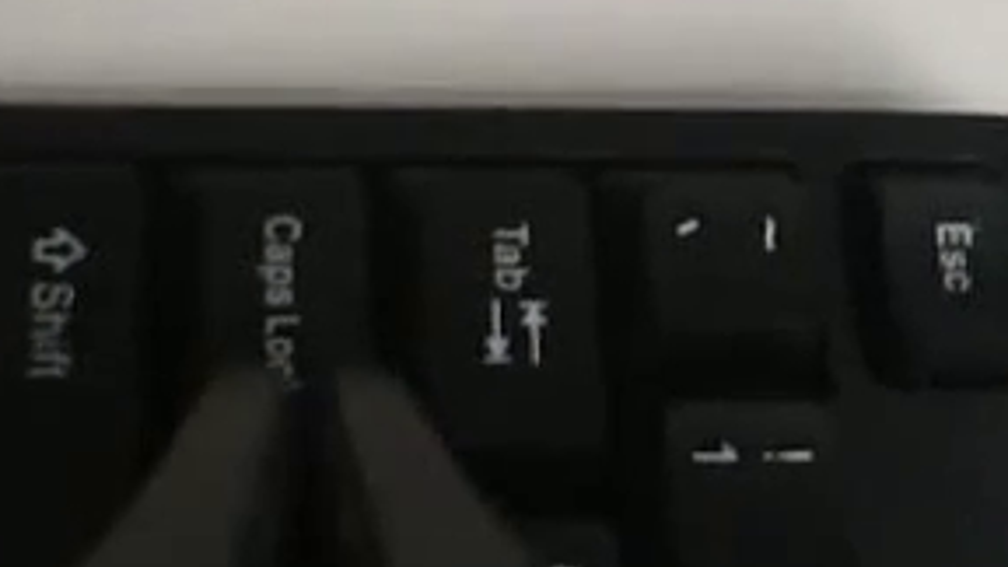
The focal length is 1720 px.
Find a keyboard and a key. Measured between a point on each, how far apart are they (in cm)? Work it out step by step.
Keyboard: pixel (799, 383), depth ~ 14.3 cm
Key: pixel (505, 330), depth ~ 14.2 cm
Difference across the image ~ 2.5 cm
Depth difference = 14.3 - 14.2 = 0.1 cm
Distance = sqrt(difference across the image**2 + depth difference**2) = sqrt(2.5**2 + 0.1**2) = 2.5 cm
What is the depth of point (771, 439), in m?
0.14
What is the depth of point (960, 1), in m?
0.18
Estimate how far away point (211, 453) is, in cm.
10.0
